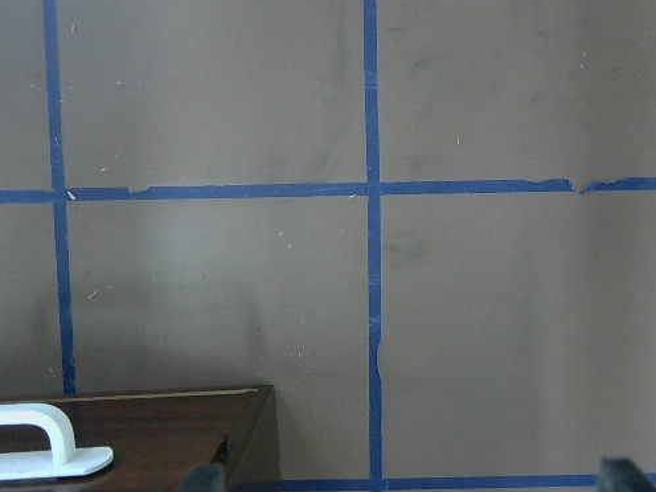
Question: what's the real distance pixel 493,73 to pixel 363,384
Reply in plain English.
Answer: They're about 0.261 metres apart.

Question: how far away is pixel 628,377 from the camera in this shot
Reply in plain English.
Answer: The depth is 0.476 metres.

Question: nearer the camera? pixel 513,426 or pixel 203,486
Reply in plain English.
Answer: Going with pixel 203,486.

Question: How far would I have to move to get from pixel 73,199 to pixel 628,377 in a straight line? Reply in plain English.
Answer: That's roughly 0.458 metres.

